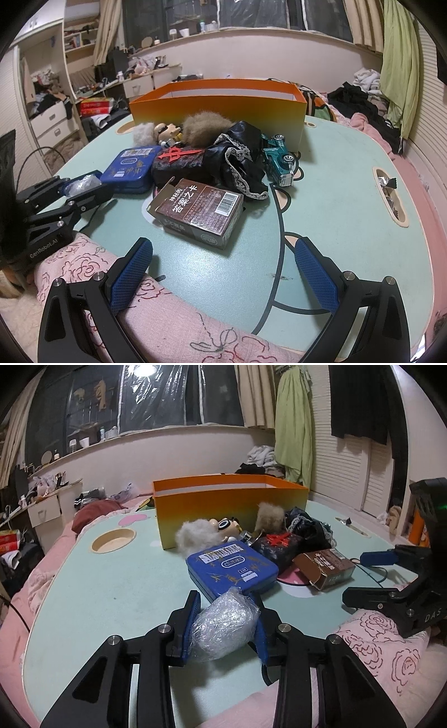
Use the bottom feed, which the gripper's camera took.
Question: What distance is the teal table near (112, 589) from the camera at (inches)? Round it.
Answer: Maybe 6 in.

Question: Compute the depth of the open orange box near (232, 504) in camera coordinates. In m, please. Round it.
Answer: I'd say 0.21 m.

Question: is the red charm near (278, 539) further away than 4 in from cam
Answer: Yes

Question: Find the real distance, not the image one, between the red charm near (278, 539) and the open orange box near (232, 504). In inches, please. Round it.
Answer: About 3 in.

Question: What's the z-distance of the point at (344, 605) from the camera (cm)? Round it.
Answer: It's roughly 13 cm from the lens.

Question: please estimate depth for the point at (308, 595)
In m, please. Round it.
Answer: 0.15 m.

